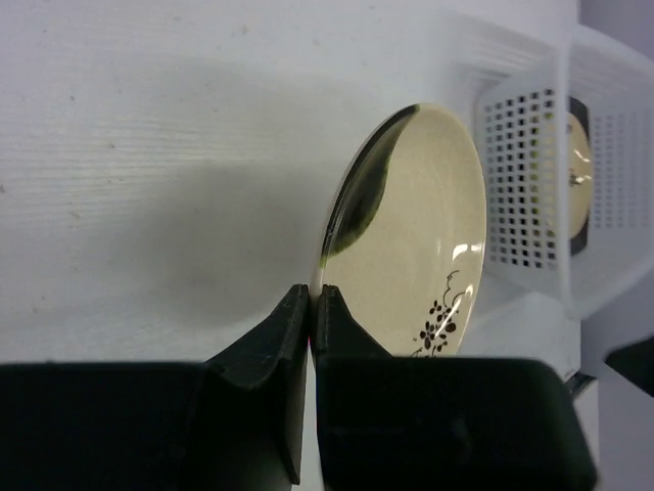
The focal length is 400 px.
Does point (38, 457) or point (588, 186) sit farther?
point (588, 186)

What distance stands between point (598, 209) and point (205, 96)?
60.6 cm

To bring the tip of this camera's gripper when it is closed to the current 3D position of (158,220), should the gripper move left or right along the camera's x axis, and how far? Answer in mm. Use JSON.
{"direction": "left", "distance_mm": 89}

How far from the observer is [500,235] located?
41.0cm

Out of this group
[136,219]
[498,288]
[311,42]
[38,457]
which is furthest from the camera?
[498,288]

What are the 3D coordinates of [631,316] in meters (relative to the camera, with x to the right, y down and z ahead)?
(0.492, 0.107, 0.644)

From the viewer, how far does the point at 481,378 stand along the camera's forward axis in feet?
0.108

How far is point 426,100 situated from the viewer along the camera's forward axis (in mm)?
369

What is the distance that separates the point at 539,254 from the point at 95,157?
14.29 inches

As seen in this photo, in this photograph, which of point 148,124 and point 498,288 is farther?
point 498,288

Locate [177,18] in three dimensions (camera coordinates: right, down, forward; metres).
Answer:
(-0.086, -0.130, 0.221)

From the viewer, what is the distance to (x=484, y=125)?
41.2 cm

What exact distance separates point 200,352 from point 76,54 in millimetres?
170

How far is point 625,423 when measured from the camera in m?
0.676

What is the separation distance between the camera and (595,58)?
37.6cm

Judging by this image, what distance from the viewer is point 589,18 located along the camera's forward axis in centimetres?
62.4

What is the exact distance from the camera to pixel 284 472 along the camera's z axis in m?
0.088

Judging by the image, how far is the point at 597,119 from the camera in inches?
22.77

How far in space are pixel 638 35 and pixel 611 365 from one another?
54.5 centimetres

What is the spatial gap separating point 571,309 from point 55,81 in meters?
0.407

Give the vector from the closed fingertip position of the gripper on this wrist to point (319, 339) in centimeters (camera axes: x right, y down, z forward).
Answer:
(0.3, 0.3, -5.9)

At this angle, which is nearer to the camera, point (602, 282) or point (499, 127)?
point (499, 127)

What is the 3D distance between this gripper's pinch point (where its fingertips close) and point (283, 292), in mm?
131

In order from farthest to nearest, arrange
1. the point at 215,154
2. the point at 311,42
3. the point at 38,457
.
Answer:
the point at 311,42, the point at 215,154, the point at 38,457

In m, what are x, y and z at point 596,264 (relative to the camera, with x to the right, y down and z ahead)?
(0.347, 0.017, 0.515)

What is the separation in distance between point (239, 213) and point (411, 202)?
130 mm

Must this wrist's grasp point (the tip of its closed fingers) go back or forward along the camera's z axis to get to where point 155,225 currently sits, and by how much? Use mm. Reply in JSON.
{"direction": "forward", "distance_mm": 70}
